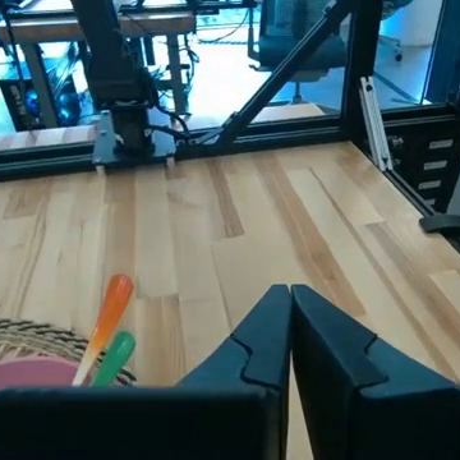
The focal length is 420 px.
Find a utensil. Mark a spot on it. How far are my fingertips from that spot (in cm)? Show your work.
Where the fingertips would meet: pixel (291, 306), depth ≈ 11.0 cm
Utensil: pixel (120, 286), depth ≈ 27.8 cm
Forward = object depth - fingertip depth = 27.8 - 11.0 = 16.8 cm
Right of the fingertips ≈ -9.9 cm
Down from the fingertips ≈ 1.6 cm
Total distance = √(forward² + right² + down²) = √(16.8² + (-9.9)² + 1.6²) = 19.6 cm
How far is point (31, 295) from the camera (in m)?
0.431
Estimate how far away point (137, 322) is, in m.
0.399
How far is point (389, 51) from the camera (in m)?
3.752
